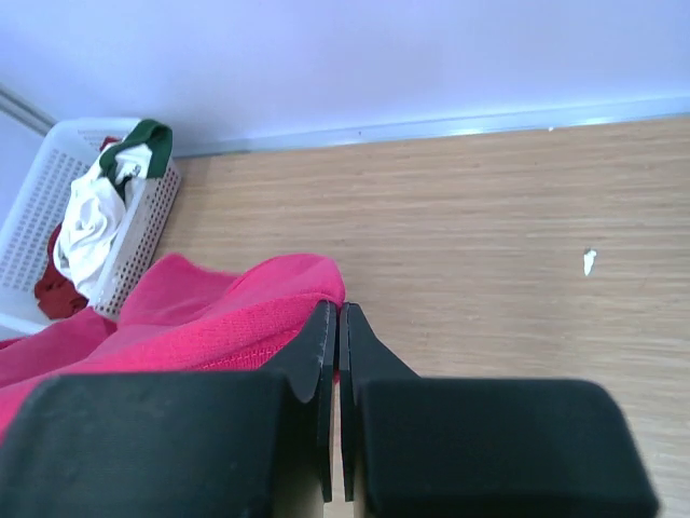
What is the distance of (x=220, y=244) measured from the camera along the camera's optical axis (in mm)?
665

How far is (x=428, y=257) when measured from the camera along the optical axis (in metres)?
0.55

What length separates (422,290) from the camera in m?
0.54

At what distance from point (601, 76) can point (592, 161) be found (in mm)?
103

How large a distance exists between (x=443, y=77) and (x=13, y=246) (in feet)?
2.38

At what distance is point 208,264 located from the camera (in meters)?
0.66

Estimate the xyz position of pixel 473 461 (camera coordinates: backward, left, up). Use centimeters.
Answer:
(-3.1, -0.9, -1.5)

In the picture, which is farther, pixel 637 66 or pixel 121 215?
pixel 121 215

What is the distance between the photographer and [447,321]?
1.705 feet

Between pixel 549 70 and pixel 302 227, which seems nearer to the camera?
pixel 549 70

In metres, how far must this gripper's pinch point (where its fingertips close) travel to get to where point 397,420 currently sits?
0.12

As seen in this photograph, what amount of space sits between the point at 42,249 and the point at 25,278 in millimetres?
55

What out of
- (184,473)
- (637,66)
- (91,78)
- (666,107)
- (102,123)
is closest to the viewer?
(184,473)

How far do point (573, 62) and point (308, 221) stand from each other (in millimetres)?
394

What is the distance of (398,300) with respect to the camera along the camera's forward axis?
547mm

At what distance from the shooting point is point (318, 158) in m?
0.66

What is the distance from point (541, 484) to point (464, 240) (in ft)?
1.76

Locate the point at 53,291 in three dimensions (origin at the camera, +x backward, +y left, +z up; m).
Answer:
(-0.680, 0.478, -0.054)

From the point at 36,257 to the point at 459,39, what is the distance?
748 mm

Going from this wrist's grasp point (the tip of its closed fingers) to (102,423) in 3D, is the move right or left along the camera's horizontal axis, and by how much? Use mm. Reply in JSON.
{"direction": "left", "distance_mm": 16}

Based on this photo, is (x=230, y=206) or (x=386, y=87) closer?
(x=386, y=87)

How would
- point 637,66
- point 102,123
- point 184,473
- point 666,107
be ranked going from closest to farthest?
point 184,473
point 637,66
point 666,107
point 102,123

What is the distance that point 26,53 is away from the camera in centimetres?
58.6

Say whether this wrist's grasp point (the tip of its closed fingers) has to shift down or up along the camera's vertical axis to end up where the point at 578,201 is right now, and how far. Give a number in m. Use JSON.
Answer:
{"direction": "up", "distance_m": 0.089}

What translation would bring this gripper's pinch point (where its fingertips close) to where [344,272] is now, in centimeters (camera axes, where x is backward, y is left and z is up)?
(-43.5, 0.0, -0.1)

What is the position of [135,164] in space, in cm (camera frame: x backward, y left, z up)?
(-59.6, 30.0, 13.4)

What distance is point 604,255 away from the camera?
488mm
